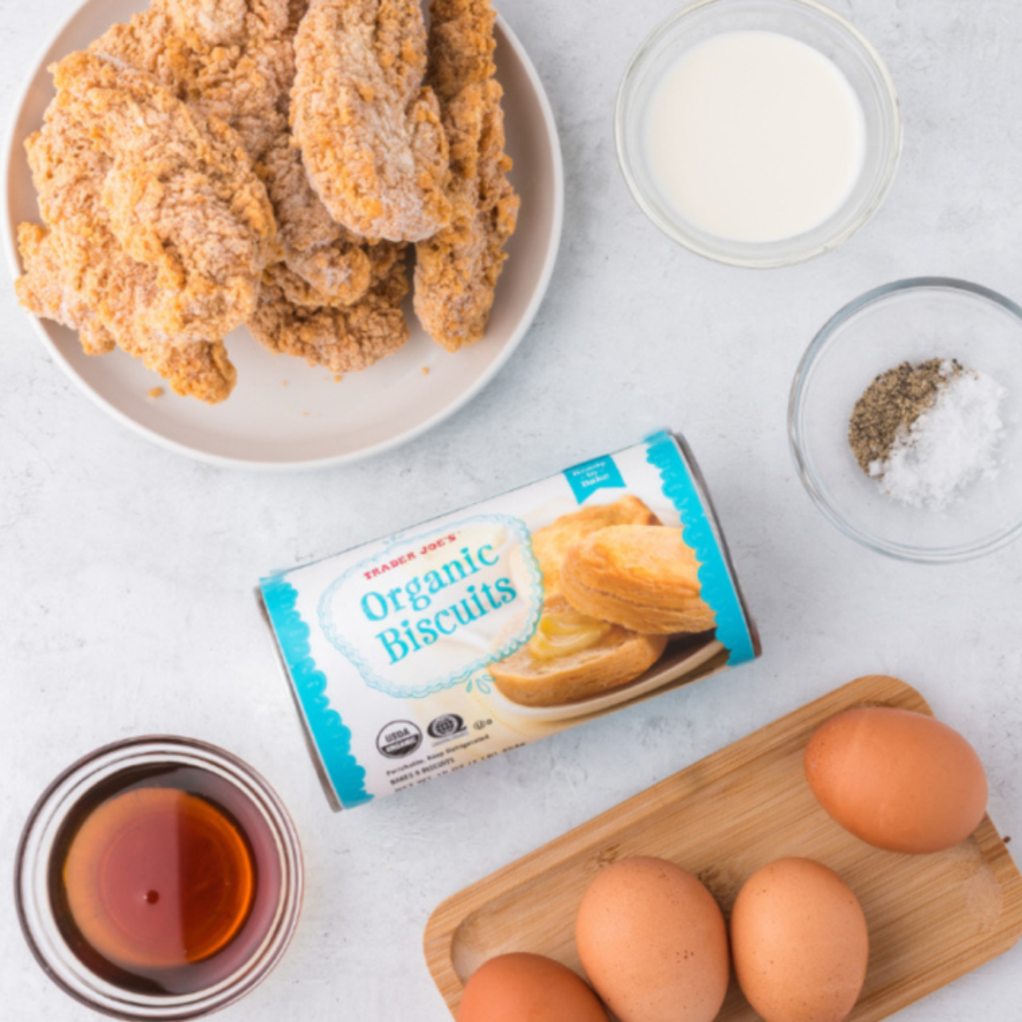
The longest side of the fried chicken tender at (143, 225) is approximately 11 centimeters.
The camera's distance to the can of biscuits at (508, 621) comes out to 45 centimeters.
distance from the fried chicken tender at (143, 225) to the glass bowl of maple syrup at (158, 880) is roughly 21 centimeters
Edge to edge, the glass bowl of maple syrup at (158, 880) spans 9 centimeters.
The estimate for the length of the can of biscuits at (508, 621) is 14 centimeters.
Width-wise, the can of biscuits at (508, 621) comes in at 7 centimeters.
